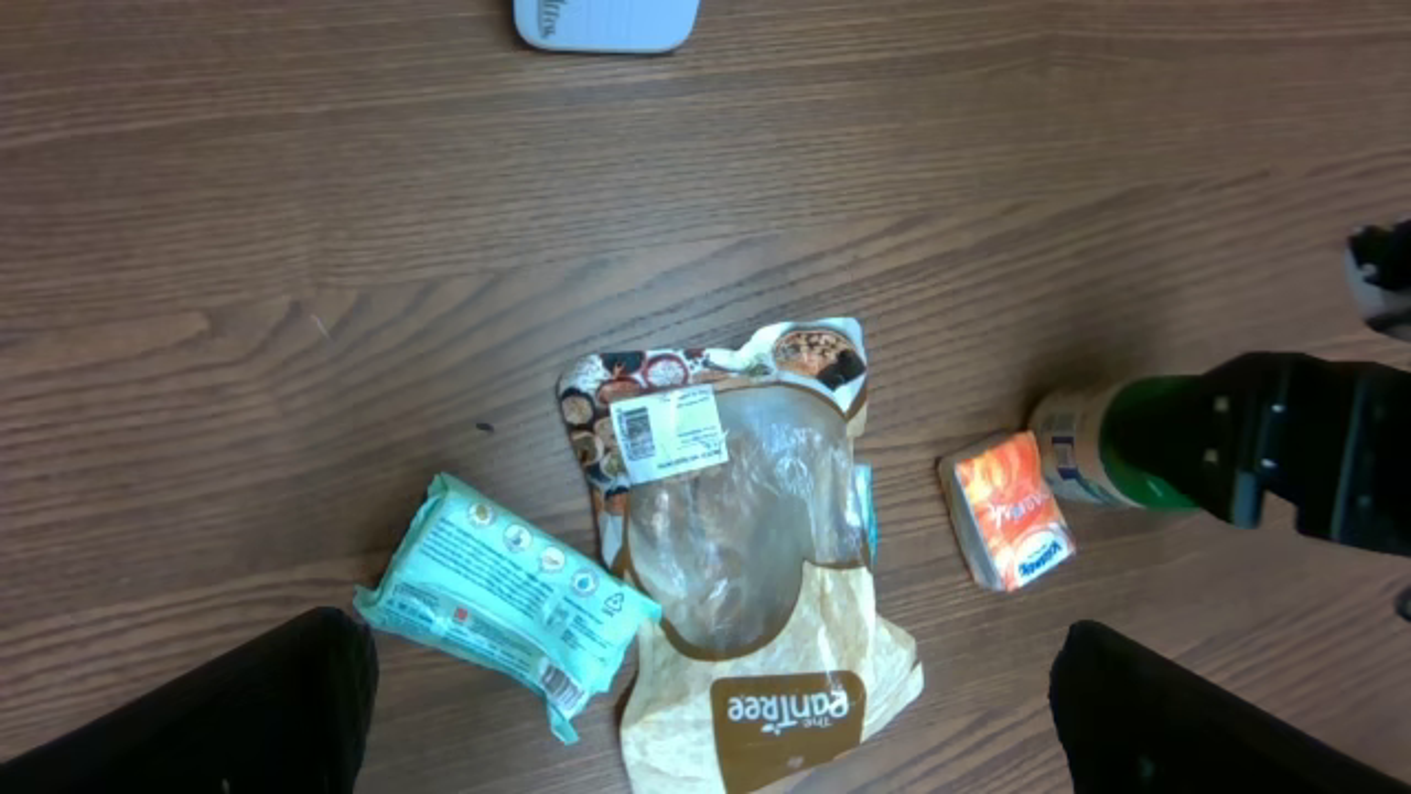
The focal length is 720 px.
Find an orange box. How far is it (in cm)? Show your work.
Pixel: (1006, 519)
Opposite edges: (979, 443), (1031, 581)
Size in pixels = √((1031 − 979)² + (581 − 443)²) = 147 px
Real size ≈ 7.8 cm
Distance = focal length × real size / size in pixels = 720 × 7.8 / 147 = 38.2 cm
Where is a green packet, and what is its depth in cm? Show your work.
Pixel: (492, 594)
Opposite edges: (401, 544), (614, 673)
Size in pixels = √((614 − 401)² + (673 − 544)²) = 249 px
Real size ≈ 11.7 cm
Distance = focal length × real size / size in pixels = 720 × 11.7 / 249 = 33.8 cm
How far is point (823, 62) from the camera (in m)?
0.406
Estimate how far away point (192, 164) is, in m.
0.329
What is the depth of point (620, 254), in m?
0.371
